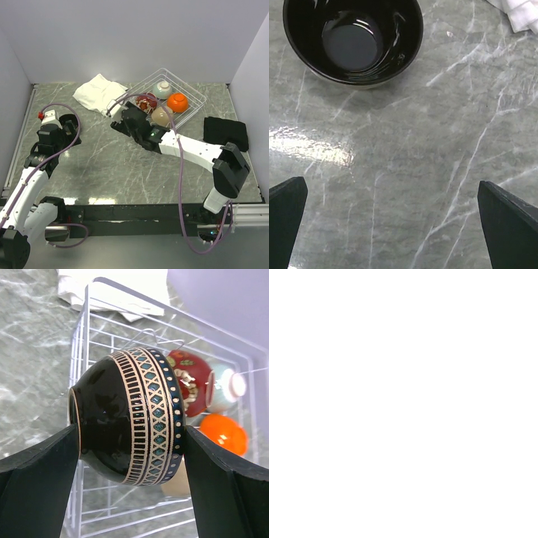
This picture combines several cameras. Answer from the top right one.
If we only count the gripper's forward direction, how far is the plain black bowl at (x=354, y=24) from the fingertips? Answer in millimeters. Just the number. 200
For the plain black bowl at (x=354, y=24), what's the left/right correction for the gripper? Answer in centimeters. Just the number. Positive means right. -4.4
